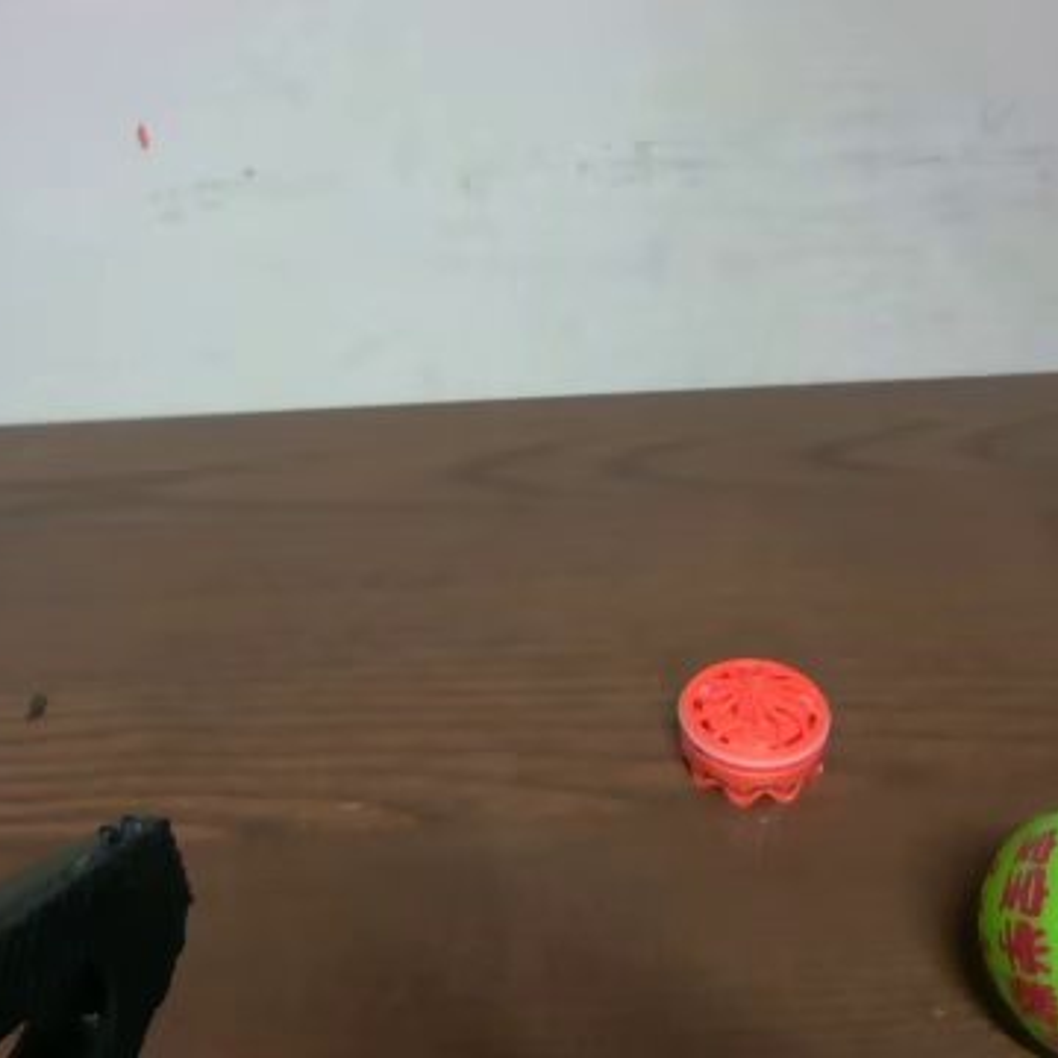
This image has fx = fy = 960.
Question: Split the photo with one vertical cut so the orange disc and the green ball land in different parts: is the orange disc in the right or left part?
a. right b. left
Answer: b

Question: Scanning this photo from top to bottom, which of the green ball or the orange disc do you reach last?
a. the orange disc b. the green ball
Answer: b

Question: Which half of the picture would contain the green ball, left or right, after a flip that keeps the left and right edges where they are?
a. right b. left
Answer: a

